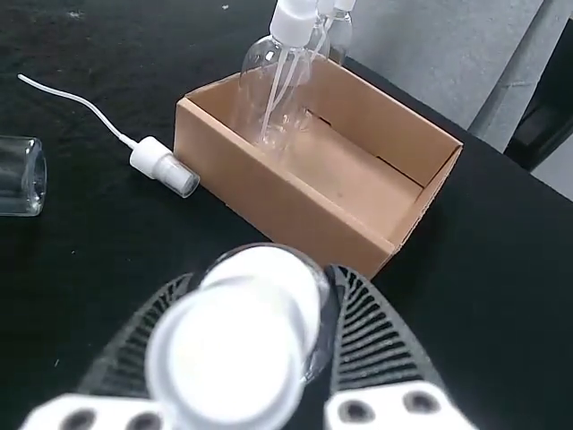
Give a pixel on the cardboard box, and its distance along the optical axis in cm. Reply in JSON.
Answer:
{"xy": [269, 207], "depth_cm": 23.7}

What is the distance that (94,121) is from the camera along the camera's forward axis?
278 millimetres

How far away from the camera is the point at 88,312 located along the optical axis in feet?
0.648

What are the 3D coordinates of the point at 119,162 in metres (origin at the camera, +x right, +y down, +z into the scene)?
(-0.104, -0.030, 0.261)

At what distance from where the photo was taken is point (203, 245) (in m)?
0.238

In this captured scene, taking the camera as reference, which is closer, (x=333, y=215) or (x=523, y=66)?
(x=333, y=215)

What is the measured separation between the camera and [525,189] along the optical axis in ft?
1.202

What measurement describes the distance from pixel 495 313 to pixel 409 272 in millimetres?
61

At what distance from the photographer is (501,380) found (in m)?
0.236

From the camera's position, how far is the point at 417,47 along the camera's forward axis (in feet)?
1.849

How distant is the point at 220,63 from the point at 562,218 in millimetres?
330

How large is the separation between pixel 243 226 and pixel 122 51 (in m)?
0.196

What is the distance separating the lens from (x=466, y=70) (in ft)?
1.835

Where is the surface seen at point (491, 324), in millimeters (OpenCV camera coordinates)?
(133, 73, 259)

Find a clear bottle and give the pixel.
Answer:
(260,304)

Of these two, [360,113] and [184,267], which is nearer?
[184,267]

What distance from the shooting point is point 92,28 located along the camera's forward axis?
1.138 ft

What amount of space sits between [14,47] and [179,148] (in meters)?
0.164

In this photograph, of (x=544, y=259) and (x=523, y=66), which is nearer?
(x=544, y=259)
